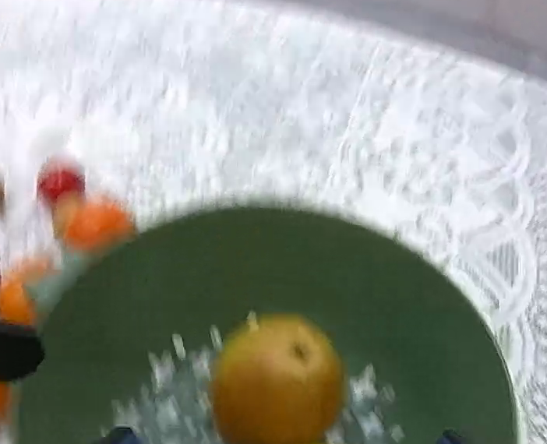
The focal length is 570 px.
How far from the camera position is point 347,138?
17.65 inches

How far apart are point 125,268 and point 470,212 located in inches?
10.06

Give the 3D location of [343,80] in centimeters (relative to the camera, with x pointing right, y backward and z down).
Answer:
(6.1, -50.5, -12.6)

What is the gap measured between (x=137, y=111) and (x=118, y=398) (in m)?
0.25

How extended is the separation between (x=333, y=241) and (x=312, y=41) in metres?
0.33

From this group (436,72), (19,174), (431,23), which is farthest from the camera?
(431,23)

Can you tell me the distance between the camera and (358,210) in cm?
39.6

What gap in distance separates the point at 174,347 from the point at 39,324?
0.311 feet

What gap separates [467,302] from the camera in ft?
0.80

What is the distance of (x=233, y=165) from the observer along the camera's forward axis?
417mm

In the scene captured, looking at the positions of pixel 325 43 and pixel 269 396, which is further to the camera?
pixel 325 43

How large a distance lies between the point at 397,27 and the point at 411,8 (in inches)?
4.45

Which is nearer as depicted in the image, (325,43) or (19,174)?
(19,174)

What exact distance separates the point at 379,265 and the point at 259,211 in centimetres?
6.2

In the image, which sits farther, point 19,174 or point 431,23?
point 431,23

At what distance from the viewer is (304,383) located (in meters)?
0.23

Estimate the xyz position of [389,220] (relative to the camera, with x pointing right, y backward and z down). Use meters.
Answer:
(0.078, -0.392, -0.002)

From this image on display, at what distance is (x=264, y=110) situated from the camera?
46.6 cm

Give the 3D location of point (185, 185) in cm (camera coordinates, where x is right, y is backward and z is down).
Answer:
(-6.0, -39.9, -2.6)

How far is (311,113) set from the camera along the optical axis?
1.533ft

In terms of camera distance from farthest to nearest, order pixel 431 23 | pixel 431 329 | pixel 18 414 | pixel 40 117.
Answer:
pixel 431 23 → pixel 40 117 → pixel 431 329 → pixel 18 414

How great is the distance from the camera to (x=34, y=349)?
0.476ft

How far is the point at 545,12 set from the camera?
4.579ft
